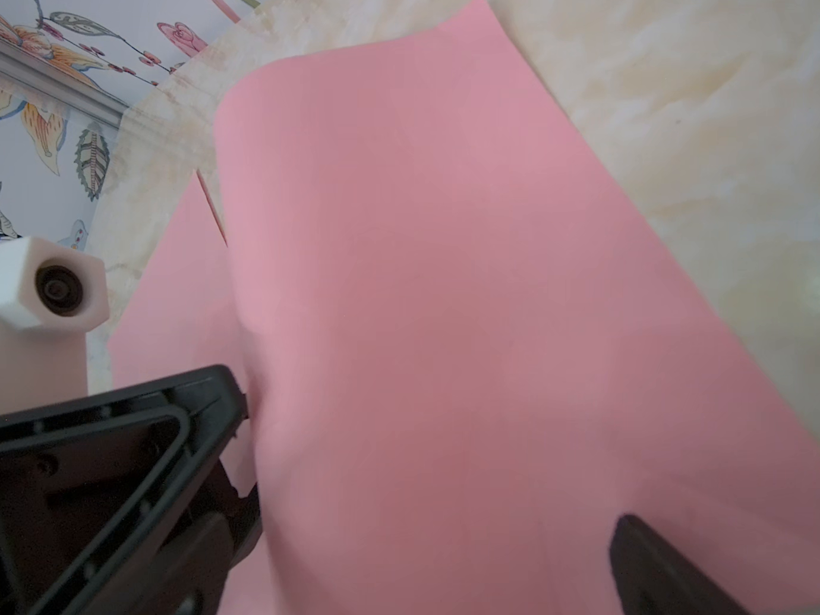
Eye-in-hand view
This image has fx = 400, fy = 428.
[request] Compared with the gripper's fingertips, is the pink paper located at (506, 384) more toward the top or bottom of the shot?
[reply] top
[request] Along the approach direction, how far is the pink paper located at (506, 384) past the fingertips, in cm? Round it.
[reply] about 3cm
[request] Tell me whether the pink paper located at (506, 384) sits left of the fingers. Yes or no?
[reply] no
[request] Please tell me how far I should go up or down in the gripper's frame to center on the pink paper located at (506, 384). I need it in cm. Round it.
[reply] 2cm up
